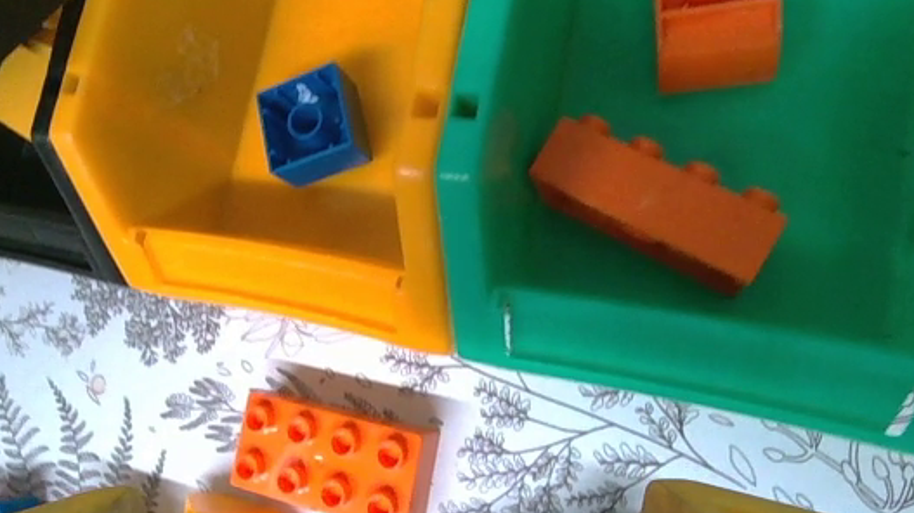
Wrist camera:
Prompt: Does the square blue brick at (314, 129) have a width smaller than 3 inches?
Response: Yes.

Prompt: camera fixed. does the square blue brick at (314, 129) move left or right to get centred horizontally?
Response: Right.

